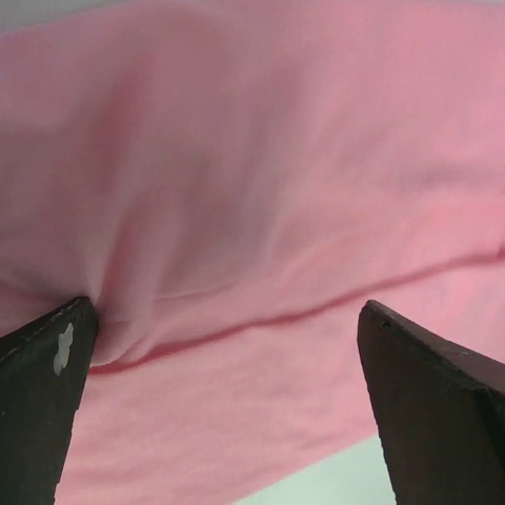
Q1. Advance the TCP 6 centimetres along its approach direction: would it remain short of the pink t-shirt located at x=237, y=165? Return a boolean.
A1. false

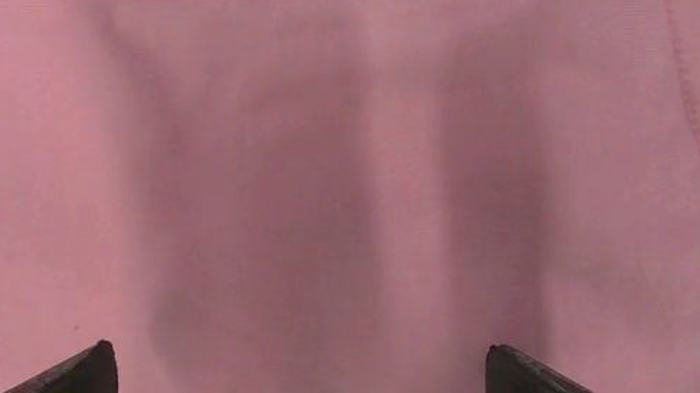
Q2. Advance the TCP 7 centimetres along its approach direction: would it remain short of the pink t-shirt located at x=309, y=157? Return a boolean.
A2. false

